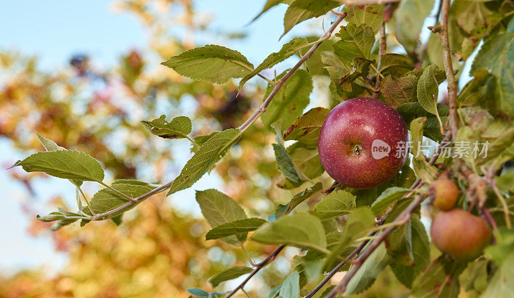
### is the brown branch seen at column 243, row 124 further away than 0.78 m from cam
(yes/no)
no

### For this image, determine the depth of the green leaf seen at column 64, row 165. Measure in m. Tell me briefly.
Depth: 0.452 m.

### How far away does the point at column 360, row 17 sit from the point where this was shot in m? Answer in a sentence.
That's 0.496 m.

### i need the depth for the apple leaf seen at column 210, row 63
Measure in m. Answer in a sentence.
It's roughly 0.494 m from the lens.

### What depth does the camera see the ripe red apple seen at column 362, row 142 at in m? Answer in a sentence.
The depth is 0.468 m.

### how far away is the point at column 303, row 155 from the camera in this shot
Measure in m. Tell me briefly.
0.544 m.

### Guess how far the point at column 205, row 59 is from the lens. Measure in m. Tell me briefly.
Estimated at 0.487 m.

